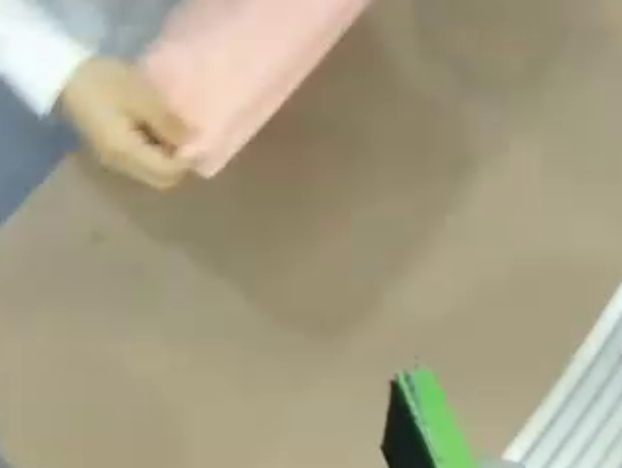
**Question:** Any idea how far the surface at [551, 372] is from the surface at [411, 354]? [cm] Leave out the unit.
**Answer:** 15.9

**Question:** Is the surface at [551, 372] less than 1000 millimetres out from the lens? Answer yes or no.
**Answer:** Yes

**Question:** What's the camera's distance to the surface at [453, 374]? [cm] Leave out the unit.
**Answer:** 75.0

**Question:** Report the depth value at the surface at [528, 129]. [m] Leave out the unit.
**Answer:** 0.830

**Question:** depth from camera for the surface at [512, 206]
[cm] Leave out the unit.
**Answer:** 80.2

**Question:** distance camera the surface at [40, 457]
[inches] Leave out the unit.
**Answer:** 28.2

